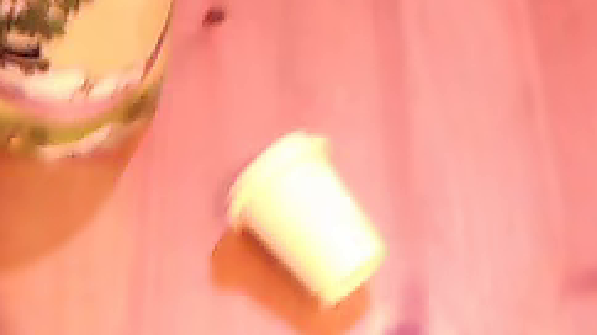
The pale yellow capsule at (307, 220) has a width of 30 millimeters.
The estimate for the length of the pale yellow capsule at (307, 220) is 48 millimeters.
